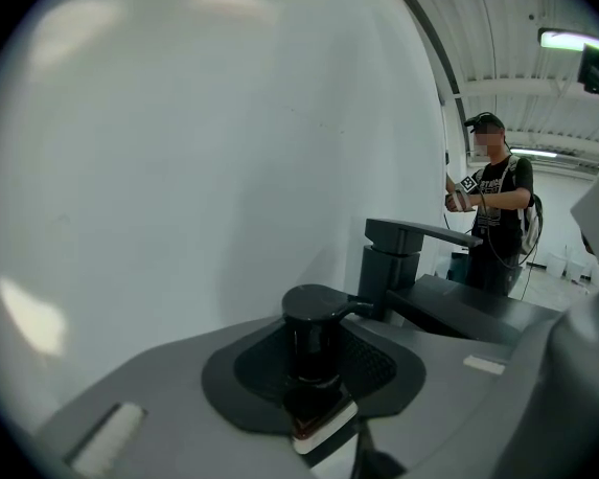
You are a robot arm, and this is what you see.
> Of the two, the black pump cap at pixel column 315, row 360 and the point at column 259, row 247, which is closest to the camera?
The black pump cap at pixel column 315, row 360
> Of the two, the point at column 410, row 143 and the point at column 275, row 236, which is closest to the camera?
The point at column 275, row 236
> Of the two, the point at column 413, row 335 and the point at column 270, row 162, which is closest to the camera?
The point at column 413, row 335
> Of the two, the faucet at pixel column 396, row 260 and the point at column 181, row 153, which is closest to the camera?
The point at column 181, row 153
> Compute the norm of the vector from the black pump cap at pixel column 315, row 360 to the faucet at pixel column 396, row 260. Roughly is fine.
Approximately 10 centimeters
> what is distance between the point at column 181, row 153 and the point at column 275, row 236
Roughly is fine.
Approximately 9 centimeters
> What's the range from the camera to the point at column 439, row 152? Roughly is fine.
Approximately 42 centimeters
